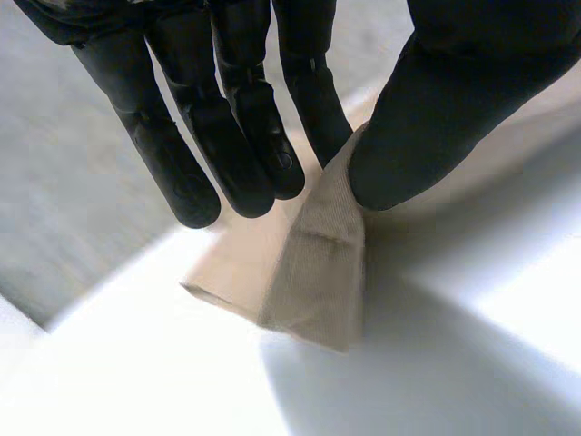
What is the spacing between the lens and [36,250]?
1.880 feet

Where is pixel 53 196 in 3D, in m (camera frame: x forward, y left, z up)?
(0.564, 0.380, 0.039)

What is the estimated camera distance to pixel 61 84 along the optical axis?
53.6cm

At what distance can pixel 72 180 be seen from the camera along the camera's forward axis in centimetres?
56.7

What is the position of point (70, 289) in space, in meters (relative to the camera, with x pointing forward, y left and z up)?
(0.599, 0.375, -0.116)

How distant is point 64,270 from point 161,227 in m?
0.171

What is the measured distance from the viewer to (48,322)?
1.955 ft

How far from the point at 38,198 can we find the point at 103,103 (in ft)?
0.601

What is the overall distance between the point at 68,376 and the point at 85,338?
6.6 centimetres

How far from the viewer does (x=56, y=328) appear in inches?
21.78

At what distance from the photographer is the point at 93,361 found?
41.7 centimetres

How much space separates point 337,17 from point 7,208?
630 millimetres

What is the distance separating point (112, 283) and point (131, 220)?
0.111 metres

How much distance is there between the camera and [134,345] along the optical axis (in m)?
0.399

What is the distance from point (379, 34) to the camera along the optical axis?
0.658 metres

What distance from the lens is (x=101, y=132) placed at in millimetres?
564

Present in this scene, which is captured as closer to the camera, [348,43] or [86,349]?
[86,349]

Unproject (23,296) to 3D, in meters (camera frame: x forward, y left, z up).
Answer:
(0.580, 0.440, -0.124)

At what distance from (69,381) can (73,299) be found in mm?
232
